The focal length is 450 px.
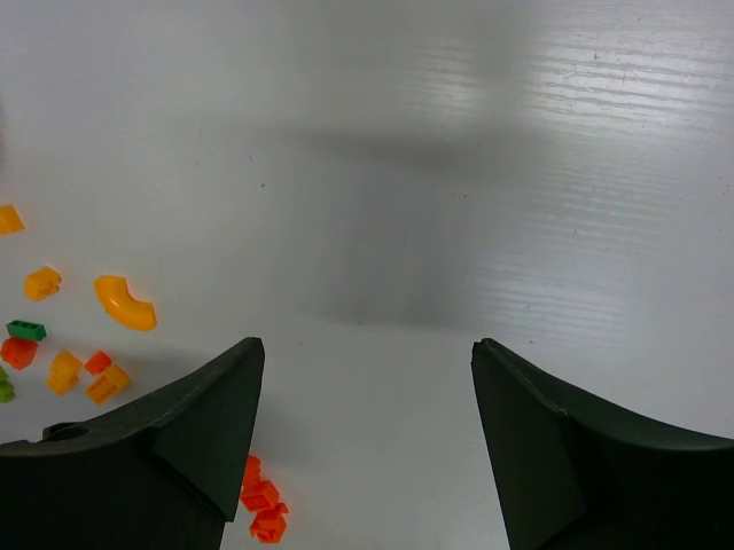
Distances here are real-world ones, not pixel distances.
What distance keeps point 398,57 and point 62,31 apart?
169mm

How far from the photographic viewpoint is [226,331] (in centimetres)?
27.5

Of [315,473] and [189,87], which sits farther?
[315,473]

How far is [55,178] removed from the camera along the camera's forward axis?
0.258 meters

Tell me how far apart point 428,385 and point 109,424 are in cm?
19.7

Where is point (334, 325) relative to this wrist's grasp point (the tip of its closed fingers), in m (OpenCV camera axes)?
(-0.020, 0.004, 0.106)

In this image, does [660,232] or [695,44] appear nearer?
[695,44]

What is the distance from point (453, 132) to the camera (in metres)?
0.197

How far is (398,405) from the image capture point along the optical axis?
26.8 cm

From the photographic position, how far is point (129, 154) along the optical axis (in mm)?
240

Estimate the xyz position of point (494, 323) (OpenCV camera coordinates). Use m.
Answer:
(0.061, 0.022, 0.231)

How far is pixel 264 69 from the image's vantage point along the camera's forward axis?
0.205m

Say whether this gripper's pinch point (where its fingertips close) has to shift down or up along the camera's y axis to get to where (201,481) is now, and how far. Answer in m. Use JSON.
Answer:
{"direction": "down", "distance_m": 0.021}

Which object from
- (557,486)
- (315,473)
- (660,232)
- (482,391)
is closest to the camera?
(557,486)

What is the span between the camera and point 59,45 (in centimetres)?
22.3

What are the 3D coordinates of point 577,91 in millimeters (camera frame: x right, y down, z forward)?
(81, -76, 180)

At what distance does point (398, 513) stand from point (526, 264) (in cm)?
20.1

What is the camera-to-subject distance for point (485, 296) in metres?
0.226

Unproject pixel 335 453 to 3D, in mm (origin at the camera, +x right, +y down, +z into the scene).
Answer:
(-26, 114, 297)

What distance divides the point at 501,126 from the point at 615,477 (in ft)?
0.525

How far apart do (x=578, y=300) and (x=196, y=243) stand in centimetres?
20.4

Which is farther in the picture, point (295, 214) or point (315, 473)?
point (315, 473)

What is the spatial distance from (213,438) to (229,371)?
0.056ft

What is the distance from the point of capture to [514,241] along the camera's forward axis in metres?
0.211

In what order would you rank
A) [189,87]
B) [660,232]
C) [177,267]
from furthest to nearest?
[177,267]
[189,87]
[660,232]

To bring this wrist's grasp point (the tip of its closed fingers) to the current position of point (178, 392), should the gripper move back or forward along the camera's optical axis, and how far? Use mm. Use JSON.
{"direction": "back", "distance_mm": 53}

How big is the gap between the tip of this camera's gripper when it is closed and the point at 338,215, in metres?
0.096
